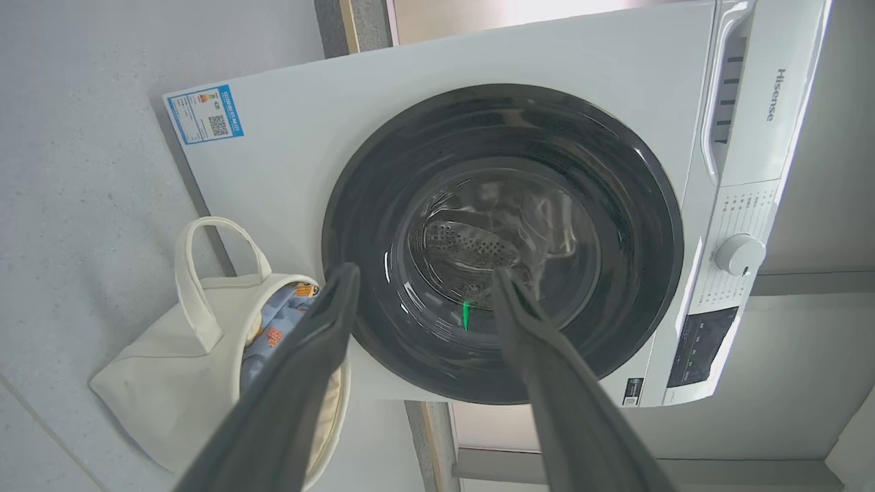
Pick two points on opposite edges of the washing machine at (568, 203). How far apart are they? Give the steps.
Physical span ≈ 83.4 cm
Opposite edges: (206, 203), (778, 203)
Span in pixels = 778 - 206 = 572 px
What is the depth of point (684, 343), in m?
0.510
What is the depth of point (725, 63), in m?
0.358
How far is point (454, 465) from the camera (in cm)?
209.0
